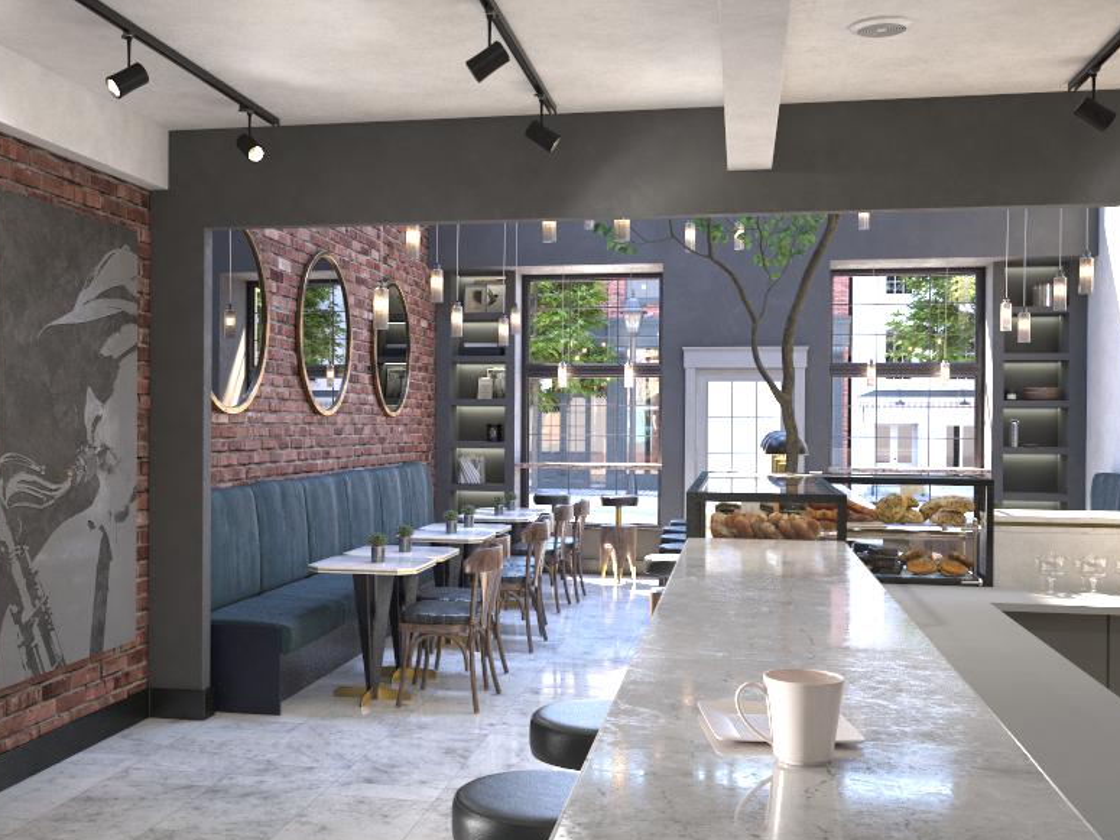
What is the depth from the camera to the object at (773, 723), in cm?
155.4
